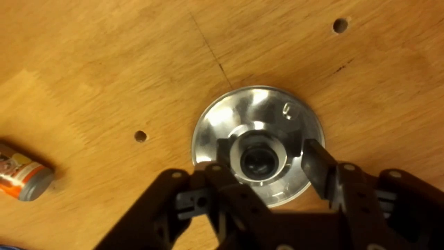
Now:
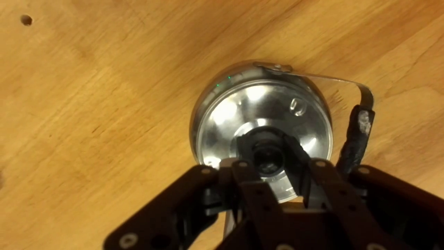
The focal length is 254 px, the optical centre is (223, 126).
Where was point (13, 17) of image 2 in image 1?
[127, 132]
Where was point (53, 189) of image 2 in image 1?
out of view
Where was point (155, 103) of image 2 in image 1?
hidden
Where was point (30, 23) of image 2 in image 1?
[143, 140]
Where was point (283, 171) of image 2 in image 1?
moved
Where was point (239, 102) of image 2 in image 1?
moved
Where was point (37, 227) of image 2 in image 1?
out of view
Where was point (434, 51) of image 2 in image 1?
out of view
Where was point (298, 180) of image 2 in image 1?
on the gripper
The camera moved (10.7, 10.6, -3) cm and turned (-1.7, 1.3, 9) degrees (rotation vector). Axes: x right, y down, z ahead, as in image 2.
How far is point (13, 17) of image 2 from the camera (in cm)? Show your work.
Same point in image 1: (127, 132)
Lens distortion: small
With the camera's turn undone = (127, 132) rotated by (1.7, -1.3, -9) degrees = (122, 140)
Disparity in y = 140 − 17 = 123 px
Pixels from centre = 140 − 126 = 14 px
Depth = (focal length × move down − pixels from centre × move ahead) ÷ disparity = (254 × 10.6 − 14 × (-3)) ÷ 123 = (2692.4 − (-42)) ÷ 123 = 2734.4 ÷ 123 = 22.2 cm
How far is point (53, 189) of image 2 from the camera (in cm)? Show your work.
Same point in image 1: out of view, so can't triangulate
Depth ≈ 28.0 cm
